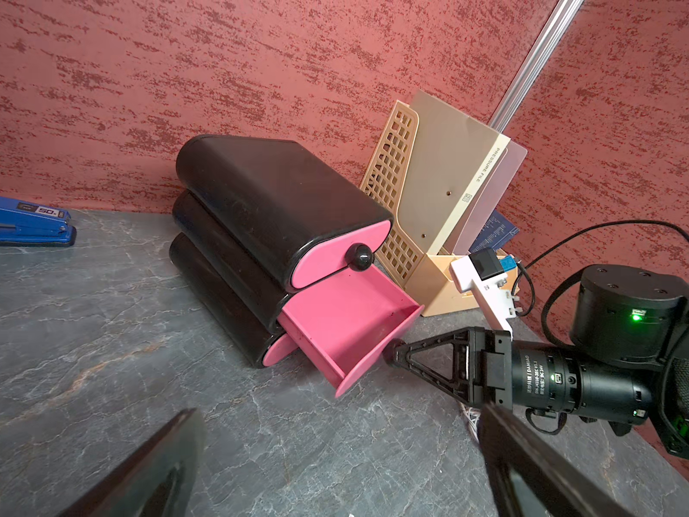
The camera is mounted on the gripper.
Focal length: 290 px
[INFO] depth to the point at 683,207: 21.3 in
[INFO] the point at 189,123 depth from viewpoint: 17.8 in
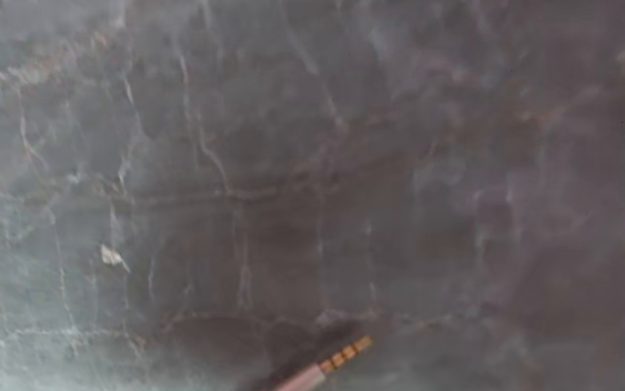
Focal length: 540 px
[INFO] depth to the point at 346,269: 5.8 in
[INFO] the point at 507,83 depth from viewpoint: 5.9 in
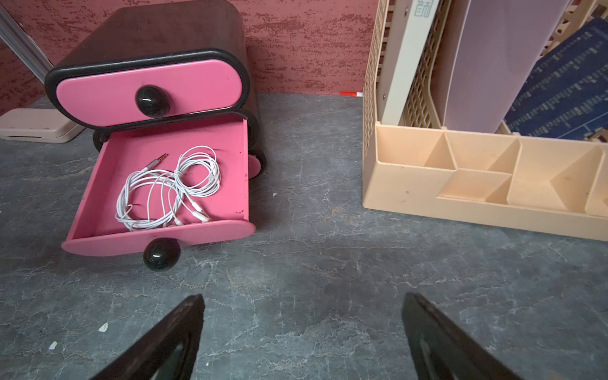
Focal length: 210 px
[INFO] depth to the point at 237,53: 9.1 in
[INFO] the point at 163,231 depth from viewpoint: 8.0 in
